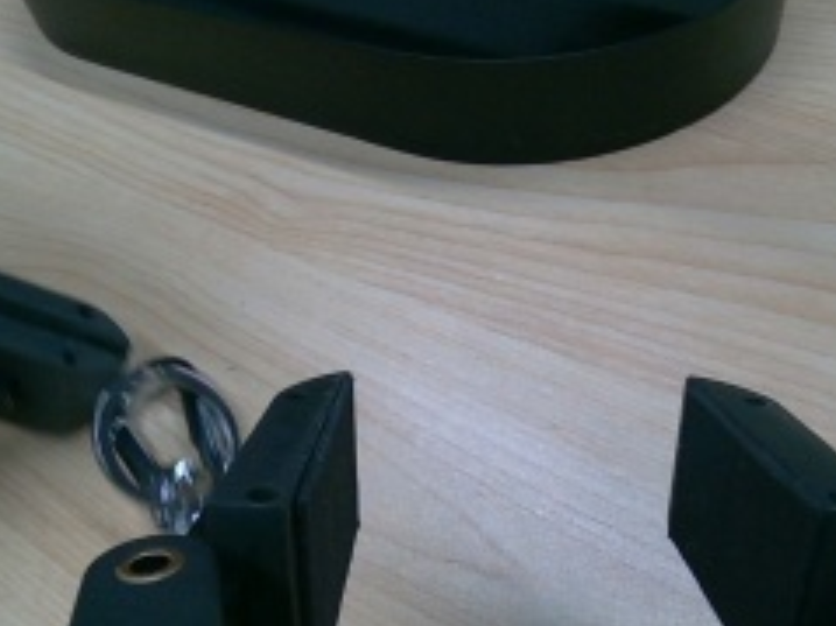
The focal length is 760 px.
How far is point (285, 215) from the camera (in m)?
0.205
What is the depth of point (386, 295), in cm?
18.3
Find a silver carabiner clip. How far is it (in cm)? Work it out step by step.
Pixel: (173, 484)
Edges: (118, 486), (215, 389)
Span in pixels = sqrt((215 - 118)^2 + (486 - 389)^2) = 137 px
True span: about 2.7 cm
Distance = focal length * true span / span in pixels = 760 * 2.7 / 137 = 15.0 cm
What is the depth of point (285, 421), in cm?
8.9
